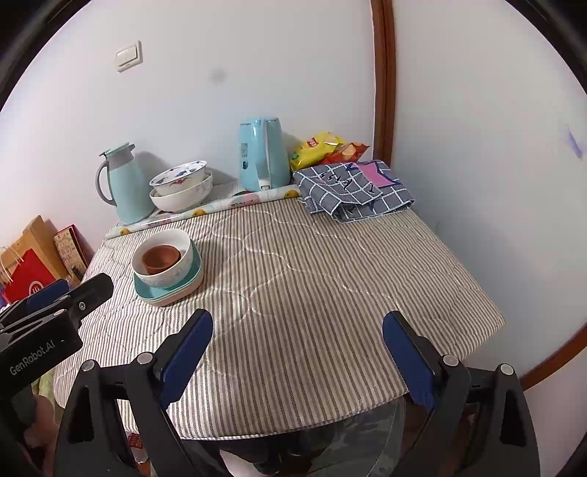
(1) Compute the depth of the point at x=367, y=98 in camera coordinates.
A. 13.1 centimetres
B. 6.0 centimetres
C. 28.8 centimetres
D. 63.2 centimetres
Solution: D. 63.2 centimetres
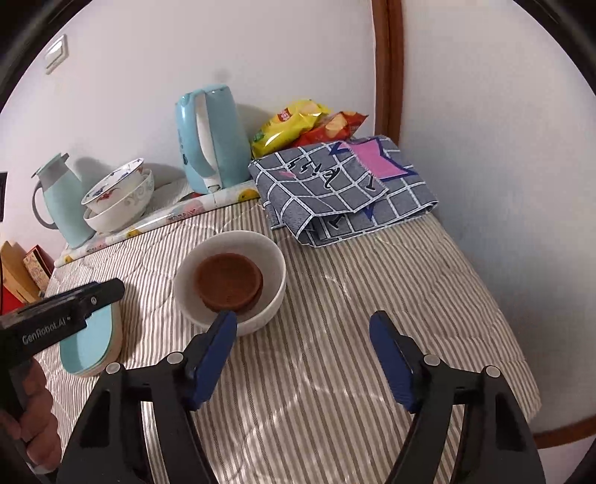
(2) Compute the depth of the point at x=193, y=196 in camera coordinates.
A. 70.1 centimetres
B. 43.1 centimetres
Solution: B. 43.1 centimetres
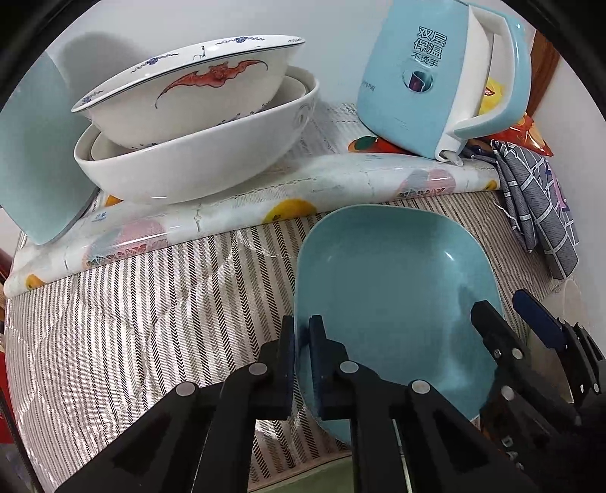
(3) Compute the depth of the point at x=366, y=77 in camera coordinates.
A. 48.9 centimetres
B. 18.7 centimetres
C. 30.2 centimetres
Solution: B. 18.7 centimetres
